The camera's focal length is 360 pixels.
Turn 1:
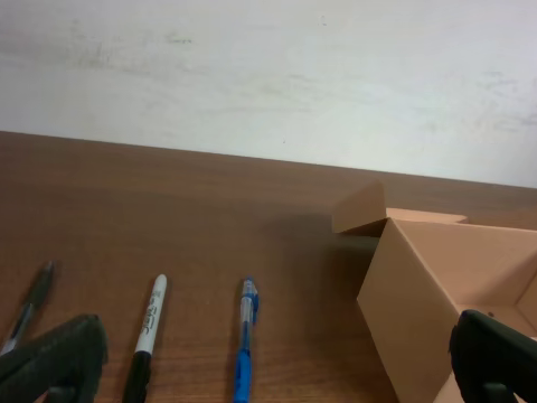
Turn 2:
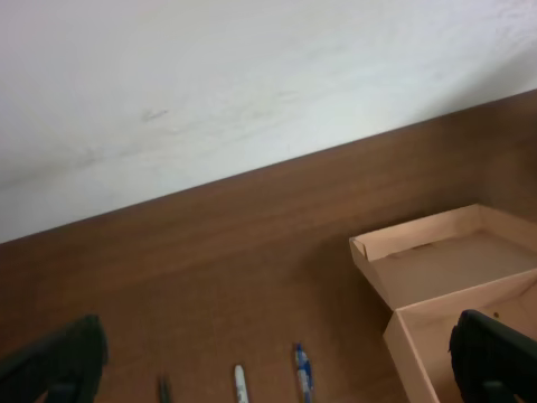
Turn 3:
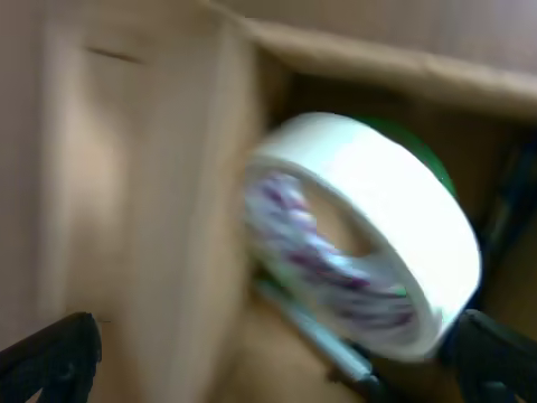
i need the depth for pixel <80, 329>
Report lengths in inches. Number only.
3.5
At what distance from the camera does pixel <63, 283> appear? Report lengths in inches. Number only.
10.7
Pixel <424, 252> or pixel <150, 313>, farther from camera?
pixel <150, 313>
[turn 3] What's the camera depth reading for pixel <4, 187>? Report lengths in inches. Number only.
10.3
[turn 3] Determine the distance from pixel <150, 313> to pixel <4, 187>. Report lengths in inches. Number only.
5.4
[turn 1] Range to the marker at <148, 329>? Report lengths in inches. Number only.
11.2
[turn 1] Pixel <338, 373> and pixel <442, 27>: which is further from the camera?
pixel <442, 27>
